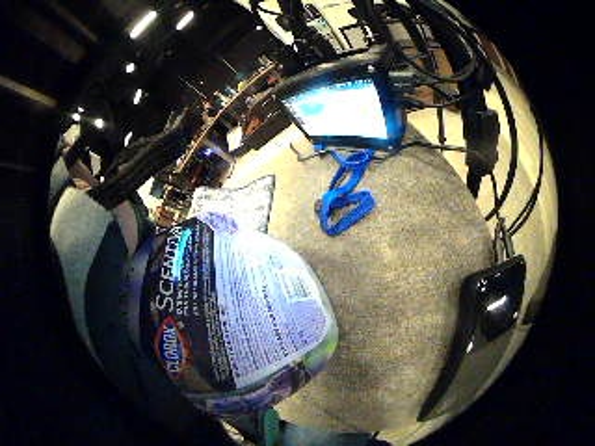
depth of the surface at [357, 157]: 5.6 inches
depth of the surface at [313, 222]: 6.2 inches
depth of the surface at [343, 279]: 4.6 inches
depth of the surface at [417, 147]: 4.5 inches
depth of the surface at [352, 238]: 5.0 inches
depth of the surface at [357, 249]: 4.7 inches
